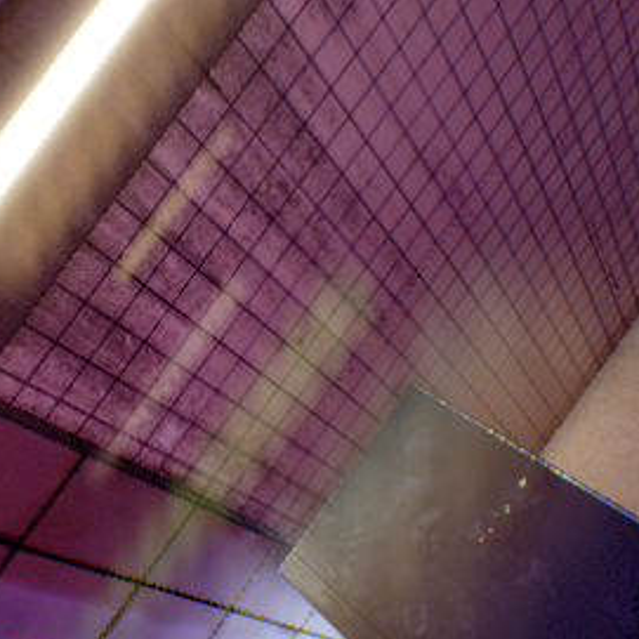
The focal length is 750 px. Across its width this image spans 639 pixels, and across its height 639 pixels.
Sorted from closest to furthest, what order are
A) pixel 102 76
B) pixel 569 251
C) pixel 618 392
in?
pixel 102 76 → pixel 569 251 → pixel 618 392

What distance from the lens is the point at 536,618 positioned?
8.44ft

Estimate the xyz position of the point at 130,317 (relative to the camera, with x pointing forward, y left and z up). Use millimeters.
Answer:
(2169, 567, 9)

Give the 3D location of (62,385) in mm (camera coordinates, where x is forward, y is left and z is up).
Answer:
(2094, 750, -191)

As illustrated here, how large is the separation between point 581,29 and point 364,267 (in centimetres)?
134

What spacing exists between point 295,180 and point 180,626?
5.59 ft

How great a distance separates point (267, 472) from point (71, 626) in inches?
37.0

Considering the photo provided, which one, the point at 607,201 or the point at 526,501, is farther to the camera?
the point at 607,201

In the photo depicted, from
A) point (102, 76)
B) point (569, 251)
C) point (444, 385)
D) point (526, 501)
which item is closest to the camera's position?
point (102, 76)

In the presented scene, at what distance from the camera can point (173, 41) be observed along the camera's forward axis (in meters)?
1.86

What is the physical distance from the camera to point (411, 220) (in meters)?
2.96

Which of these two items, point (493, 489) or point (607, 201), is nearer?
point (493, 489)

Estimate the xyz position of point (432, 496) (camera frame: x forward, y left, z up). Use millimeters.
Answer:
(2864, -369, -623)

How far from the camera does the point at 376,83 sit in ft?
8.19

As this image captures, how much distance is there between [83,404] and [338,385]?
1.19 meters

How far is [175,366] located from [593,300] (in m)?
2.82

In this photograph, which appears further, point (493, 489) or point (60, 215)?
point (493, 489)

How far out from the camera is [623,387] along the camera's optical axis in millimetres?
4870

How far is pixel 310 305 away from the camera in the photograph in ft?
9.02

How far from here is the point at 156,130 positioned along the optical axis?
6.35 ft

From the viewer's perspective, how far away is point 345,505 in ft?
9.78

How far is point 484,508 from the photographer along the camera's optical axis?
278cm

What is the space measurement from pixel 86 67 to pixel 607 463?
157 inches
